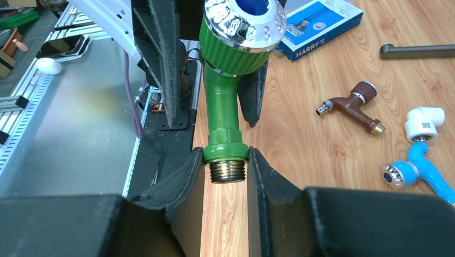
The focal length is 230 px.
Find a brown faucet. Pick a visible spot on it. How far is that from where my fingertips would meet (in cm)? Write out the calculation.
Where the fingertips would meet: pixel (215, 155), depth ~ 14.9 cm
Brown faucet: pixel (351, 104), depth ~ 41.4 cm
Forward = object depth - fingertip depth = 41.4 - 14.9 = 26.5 cm
Right of the fingertips ~ 23.5 cm
Down from the fingertips ~ -5.9 cm
Distance = sqrt(forward**2 + right**2 + down**2) = sqrt(26.5**2 + 23.5**2 + (-5.9)**2) = 35.9 cm
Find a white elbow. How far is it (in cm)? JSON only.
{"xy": [425, 122], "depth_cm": 35.8}
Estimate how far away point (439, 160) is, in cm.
36.0
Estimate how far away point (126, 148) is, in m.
0.497
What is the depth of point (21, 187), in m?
0.508
